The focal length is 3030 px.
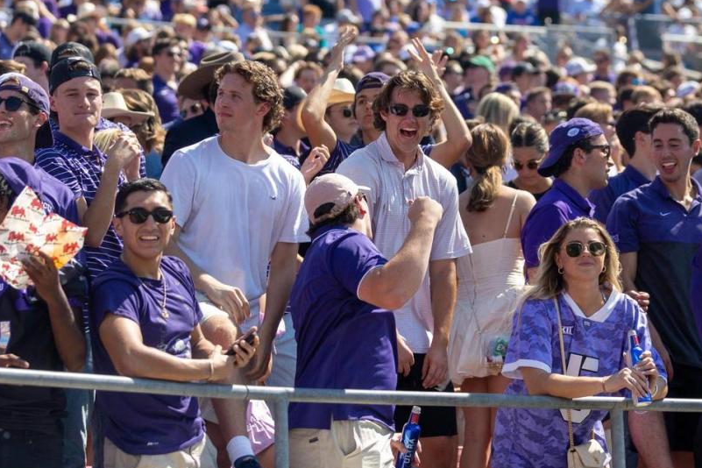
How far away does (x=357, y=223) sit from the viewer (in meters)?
12.9

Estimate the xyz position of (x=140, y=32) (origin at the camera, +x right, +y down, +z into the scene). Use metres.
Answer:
(-2.03, -1.94, 29.22)

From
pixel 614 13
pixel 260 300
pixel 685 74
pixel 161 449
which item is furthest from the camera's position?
pixel 614 13

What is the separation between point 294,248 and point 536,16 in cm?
3407

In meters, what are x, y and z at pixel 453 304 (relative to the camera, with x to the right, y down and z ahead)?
(0.49, 0.34, 14.56)

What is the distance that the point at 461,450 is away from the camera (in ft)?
55.3

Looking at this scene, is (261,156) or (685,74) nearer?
(261,156)

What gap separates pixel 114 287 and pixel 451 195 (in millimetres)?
3508

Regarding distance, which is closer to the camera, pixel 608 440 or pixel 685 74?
pixel 608 440

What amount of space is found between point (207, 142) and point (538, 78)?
51.4ft

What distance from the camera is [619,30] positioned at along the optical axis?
4855 centimetres

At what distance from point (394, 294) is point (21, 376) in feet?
6.29

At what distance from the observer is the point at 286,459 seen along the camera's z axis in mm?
11732

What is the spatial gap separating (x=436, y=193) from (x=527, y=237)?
0.50 metres

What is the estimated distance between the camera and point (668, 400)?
1248 cm

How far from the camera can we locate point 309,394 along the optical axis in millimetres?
11592

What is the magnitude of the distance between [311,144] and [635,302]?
15.2 feet

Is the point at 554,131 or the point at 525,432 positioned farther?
the point at 554,131

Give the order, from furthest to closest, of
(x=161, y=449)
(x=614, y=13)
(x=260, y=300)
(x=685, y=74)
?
(x=614, y=13) > (x=685, y=74) > (x=260, y=300) > (x=161, y=449)

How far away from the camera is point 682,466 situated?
1495 cm

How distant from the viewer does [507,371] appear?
1271 centimetres

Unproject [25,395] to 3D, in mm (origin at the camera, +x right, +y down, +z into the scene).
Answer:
(-1264, 629, 11794)

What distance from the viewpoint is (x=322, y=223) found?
12.9 metres
